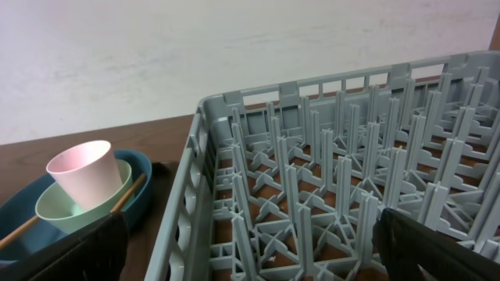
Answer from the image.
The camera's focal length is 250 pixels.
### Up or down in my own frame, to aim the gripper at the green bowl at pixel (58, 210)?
down

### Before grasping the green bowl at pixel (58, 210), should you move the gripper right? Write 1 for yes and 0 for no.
0

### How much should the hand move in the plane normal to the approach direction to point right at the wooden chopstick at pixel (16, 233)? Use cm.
left: 26.6 cm, then down: 14.8 cm

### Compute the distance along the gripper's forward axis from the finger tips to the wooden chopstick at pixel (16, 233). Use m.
approximately 0.144 m

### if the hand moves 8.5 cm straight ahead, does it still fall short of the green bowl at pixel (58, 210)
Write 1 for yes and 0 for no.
1

